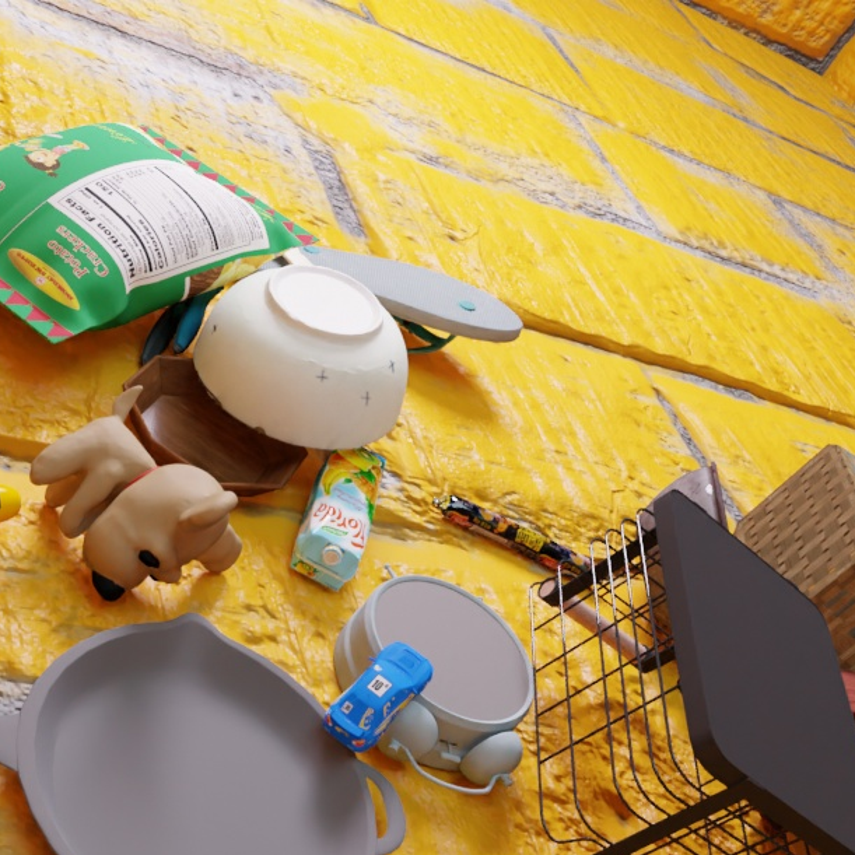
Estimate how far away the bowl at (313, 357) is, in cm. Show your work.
Endpoints: (192, 357), (408, 357)
True size: about 14.9 cm
Apparent size = 408 - 192 = 216 px
Focal length: about 1280 px
Distance = focal length * true size / apparent size = 1280 * 14.9 / 216 = 88.3 cm
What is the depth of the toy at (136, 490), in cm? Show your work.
Endpoints: (116, 399), (234, 562)
True size: about 11.4 cm
Apparent size = sqrt((234 - 116)^2 + (562 - 399)^2) = 201 px
Distance = focal length * true size / apparent size = 1280 * 11.4 / 201 = 72.6 cm
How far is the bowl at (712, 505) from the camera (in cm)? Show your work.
Endpoints: (713, 463), (661, 634)
True size: about 13.7 cm
Apparent size = sqrt((713 - 661)^2 + (634 - 463)^2) = 179 px
Distance = focal length * true size / apparent size = 1280 * 13.7 / 179 = 98.0 cm
